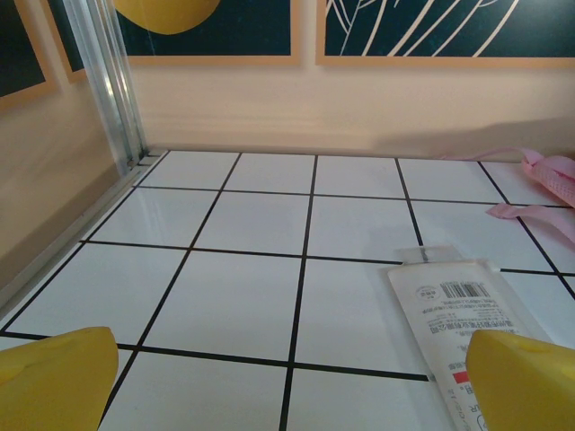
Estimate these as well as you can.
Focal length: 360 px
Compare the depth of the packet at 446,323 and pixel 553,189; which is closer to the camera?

The packet at 446,323.

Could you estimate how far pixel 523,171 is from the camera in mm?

Roughly 411 millimetres.

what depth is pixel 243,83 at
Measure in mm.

Roughly 461 millimetres.

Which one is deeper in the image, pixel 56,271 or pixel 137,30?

Pixel 137,30.

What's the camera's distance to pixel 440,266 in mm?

Roughly 273 millimetres.

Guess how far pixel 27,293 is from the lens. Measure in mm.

Roughly 269 millimetres.

